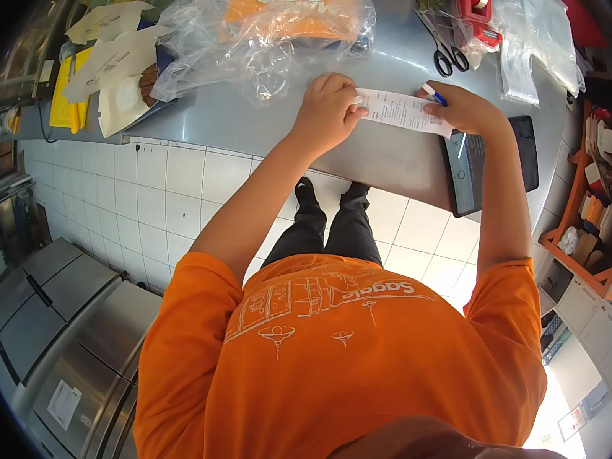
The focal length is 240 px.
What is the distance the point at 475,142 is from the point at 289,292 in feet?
1.30

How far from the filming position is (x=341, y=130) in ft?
1.02

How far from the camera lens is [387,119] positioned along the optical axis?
0.33m

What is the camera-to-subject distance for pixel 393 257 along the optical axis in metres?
1.36

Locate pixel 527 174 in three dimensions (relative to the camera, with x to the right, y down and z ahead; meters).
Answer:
(0.445, -0.111, 0.305)

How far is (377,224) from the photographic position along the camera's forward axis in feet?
4.35

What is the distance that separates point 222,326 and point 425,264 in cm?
143.1

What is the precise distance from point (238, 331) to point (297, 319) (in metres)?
0.06

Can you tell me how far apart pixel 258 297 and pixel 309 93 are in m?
0.28

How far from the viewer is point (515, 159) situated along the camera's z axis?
20.9 centimetres

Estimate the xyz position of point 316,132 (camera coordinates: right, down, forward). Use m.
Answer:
(0.013, -0.130, 0.298)

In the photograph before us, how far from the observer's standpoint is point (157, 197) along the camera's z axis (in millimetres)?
1418

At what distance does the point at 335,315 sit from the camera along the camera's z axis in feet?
0.69

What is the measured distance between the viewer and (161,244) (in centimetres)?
155.8

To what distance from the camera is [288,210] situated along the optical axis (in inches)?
48.21

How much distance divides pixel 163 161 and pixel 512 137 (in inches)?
65.73

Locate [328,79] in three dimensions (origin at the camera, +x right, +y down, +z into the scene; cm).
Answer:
(2.9, -21.7, 28.8)
